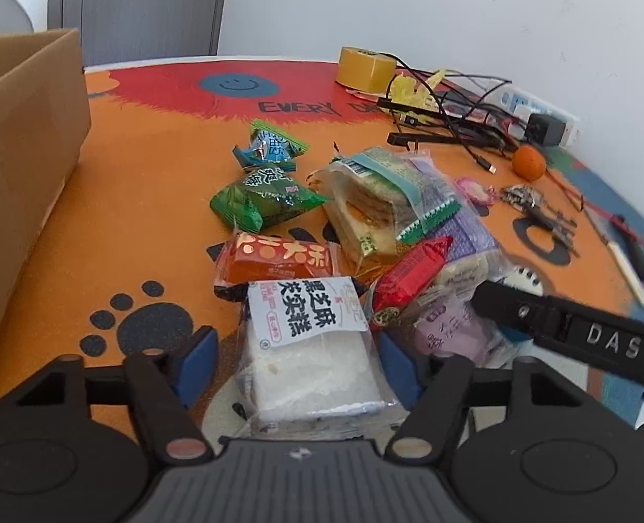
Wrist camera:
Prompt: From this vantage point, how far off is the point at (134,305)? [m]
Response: 0.169 meters

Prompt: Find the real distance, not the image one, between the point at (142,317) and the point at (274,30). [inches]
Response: 58.3 inches

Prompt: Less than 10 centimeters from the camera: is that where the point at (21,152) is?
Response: nope

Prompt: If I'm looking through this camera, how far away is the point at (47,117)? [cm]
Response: 15.2 centimeters

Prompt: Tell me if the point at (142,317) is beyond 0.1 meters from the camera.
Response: yep

